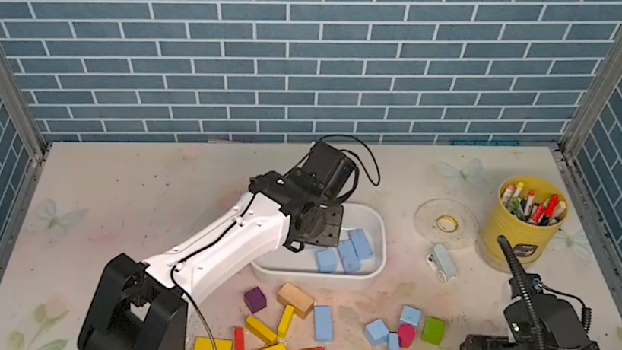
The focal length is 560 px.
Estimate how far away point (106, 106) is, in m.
1.186
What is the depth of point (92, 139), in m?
1.257
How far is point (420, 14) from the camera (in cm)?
102.2
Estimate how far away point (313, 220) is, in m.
0.704
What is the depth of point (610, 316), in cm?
98.6
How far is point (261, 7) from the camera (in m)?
1.013
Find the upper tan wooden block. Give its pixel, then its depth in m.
(290, 295), 0.977 m
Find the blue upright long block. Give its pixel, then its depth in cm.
(322, 314), 96.7 cm
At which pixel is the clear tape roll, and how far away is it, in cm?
(446, 223), 110.2 cm
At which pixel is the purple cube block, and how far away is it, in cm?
(255, 301), 97.2 cm
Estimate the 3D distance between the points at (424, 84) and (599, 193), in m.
0.444
